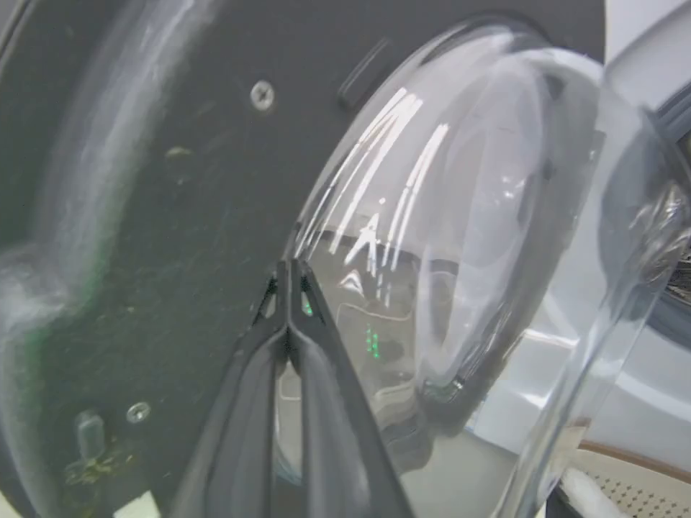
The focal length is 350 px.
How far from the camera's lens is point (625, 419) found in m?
0.478

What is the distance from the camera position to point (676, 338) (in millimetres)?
428

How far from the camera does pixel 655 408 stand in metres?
0.454

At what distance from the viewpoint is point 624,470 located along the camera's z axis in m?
0.482

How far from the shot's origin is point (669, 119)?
0.347 m

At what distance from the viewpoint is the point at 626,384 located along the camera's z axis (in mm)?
462

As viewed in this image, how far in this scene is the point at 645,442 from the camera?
1.572ft
